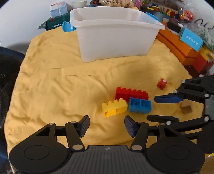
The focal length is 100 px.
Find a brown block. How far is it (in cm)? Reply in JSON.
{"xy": [187, 107], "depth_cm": 19.8}
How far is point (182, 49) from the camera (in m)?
0.303
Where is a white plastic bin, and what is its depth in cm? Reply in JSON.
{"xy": [115, 38], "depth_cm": 23.6}
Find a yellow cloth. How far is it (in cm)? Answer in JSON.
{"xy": [53, 85], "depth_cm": 22.8}
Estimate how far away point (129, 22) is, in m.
0.186
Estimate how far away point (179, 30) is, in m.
0.312
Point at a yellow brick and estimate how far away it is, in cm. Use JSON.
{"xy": [114, 107], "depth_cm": 19.3}
